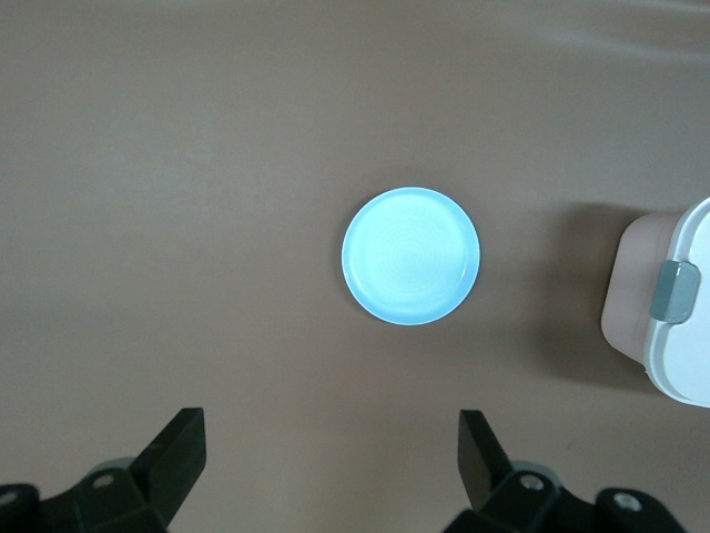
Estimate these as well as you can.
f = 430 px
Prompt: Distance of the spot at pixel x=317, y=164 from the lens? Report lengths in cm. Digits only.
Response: 58.0

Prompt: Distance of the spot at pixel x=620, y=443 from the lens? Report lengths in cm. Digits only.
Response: 63.7

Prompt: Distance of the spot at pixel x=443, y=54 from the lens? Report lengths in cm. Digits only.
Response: 56.9

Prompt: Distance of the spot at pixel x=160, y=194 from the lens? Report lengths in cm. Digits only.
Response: 57.8

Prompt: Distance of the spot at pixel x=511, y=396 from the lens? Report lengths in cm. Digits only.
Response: 62.4

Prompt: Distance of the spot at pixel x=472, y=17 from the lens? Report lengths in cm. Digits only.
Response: 56.5

